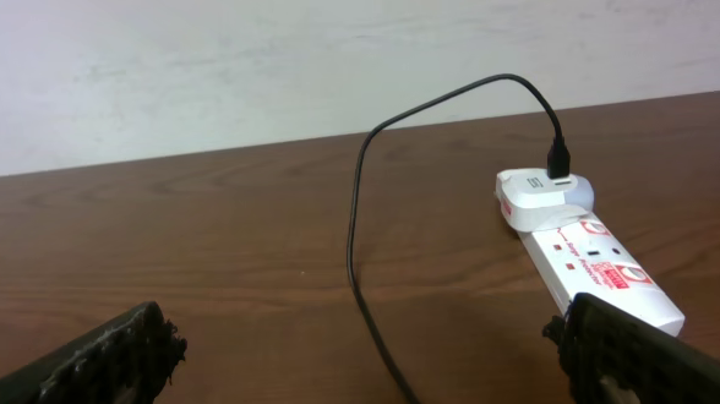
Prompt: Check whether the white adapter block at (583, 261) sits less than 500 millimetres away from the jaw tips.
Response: yes

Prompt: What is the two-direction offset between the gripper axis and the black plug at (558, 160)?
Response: right: 168 millimetres / down: 44 millimetres

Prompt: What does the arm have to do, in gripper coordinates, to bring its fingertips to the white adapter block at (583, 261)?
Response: right: 169 millimetres / down: 100 millimetres / forward: 178 millimetres

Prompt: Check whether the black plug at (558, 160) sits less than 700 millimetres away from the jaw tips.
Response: yes

